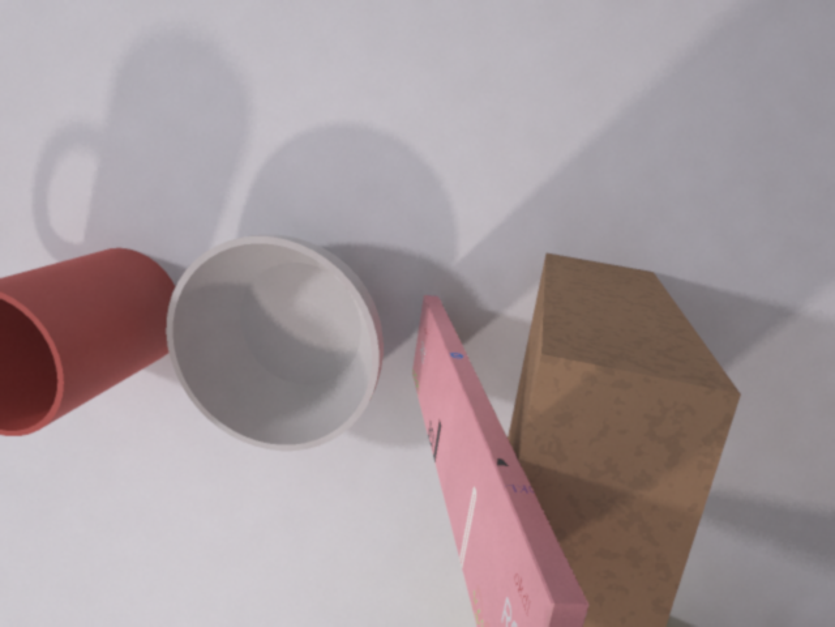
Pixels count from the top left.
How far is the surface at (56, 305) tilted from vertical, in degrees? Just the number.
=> 0
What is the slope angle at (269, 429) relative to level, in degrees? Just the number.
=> 79
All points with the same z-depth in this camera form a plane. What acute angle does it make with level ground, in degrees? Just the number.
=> 20
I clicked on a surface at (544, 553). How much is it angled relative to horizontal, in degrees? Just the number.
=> 90
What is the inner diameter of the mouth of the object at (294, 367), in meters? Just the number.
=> 0.11
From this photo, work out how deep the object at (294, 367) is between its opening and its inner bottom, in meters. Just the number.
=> 0.04
